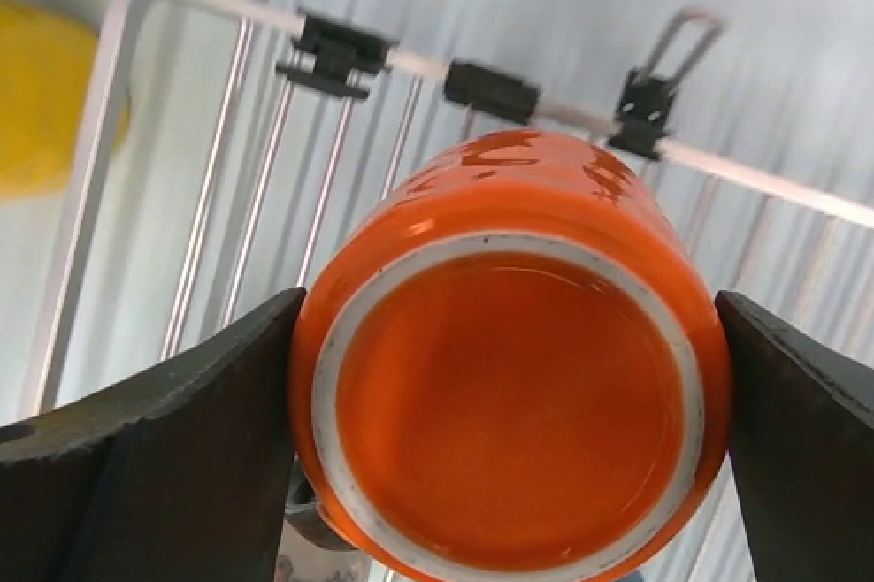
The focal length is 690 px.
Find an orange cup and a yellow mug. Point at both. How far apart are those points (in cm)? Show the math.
Orange cup: pixel (510, 400), depth ≈ 12.2 cm
Yellow mug: pixel (20, 59), depth ≈ 24.6 cm
Offset across the image ≈ 20.0 cm
Depth offset = 24.6 - 12.2 = 12.4 cm
Total distance = sqrt(offset across the image^2 + depth offset^2) = sqrt(20.0^2 + 12.4^2) = 23.5 cm
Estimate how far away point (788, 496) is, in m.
0.105
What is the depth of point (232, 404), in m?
0.100
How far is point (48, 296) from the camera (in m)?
0.231
